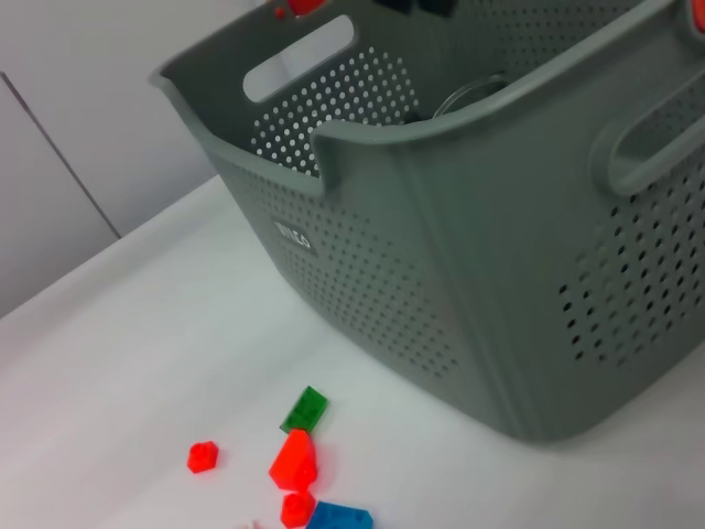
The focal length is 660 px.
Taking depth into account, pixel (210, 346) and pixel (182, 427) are 82 millimeters apart.
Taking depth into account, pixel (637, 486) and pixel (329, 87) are 397 millimeters apart.
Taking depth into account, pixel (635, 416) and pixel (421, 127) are 201 millimeters apart.
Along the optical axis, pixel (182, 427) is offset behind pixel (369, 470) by 97 millimeters.
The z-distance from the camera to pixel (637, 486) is 307 millimeters.
